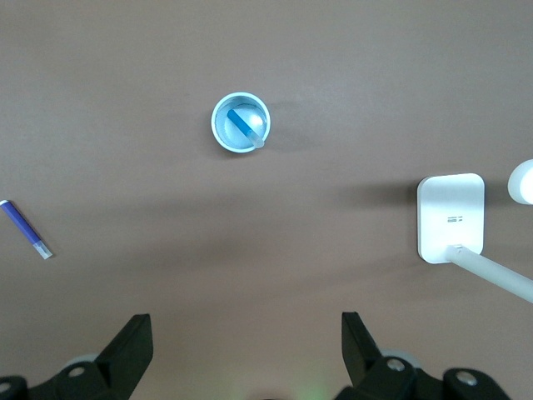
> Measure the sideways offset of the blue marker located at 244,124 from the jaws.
25 mm left.
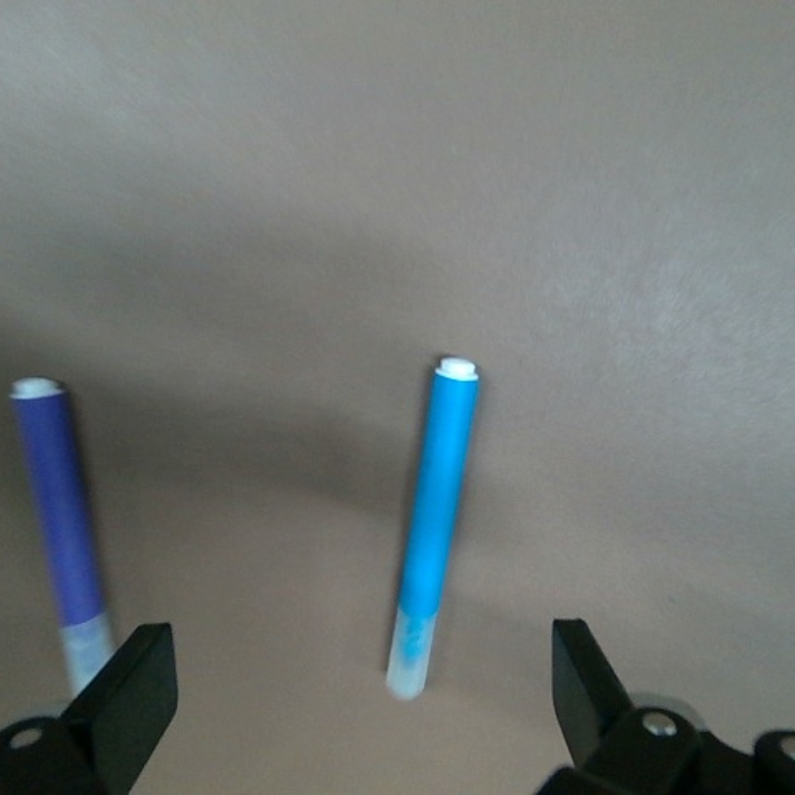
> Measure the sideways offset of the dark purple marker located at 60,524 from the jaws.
119 mm left.
